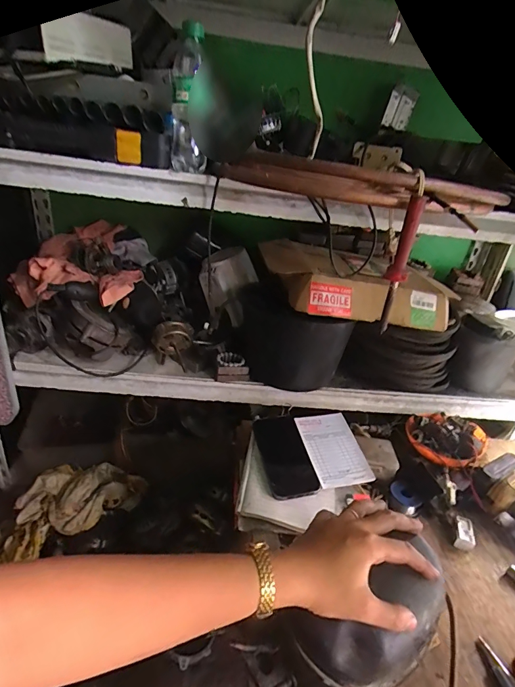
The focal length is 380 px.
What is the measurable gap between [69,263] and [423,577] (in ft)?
2.679

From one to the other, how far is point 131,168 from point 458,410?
0.802 meters

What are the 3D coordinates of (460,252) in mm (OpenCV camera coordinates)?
(579, -259, 1086)

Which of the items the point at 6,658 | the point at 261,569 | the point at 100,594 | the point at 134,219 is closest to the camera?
the point at 6,658

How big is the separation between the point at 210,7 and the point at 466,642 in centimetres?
126.0

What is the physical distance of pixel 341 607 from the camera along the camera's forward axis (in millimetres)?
333

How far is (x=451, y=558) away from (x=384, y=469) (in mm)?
161

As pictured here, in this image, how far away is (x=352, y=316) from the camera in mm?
658

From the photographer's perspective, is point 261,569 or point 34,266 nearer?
point 261,569

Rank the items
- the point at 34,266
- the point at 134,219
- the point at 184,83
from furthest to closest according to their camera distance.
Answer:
the point at 134,219 > the point at 34,266 > the point at 184,83

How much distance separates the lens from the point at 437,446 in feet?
2.496

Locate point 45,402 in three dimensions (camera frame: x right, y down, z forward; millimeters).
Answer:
(-573, 161, 1032)

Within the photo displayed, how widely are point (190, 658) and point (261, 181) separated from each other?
0.840 metres

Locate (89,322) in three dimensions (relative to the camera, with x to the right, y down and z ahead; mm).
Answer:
(-314, -39, 713)

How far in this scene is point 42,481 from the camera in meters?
0.791

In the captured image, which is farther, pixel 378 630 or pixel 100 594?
pixel 378 630

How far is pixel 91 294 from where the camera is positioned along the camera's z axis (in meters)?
0.744

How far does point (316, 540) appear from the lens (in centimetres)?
38.9

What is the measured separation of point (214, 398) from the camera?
80.7 cm

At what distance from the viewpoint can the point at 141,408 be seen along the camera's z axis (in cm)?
90.1

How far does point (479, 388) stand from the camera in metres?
0.872

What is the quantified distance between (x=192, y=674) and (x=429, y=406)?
0.694m

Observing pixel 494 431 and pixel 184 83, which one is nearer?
pixel 184 83
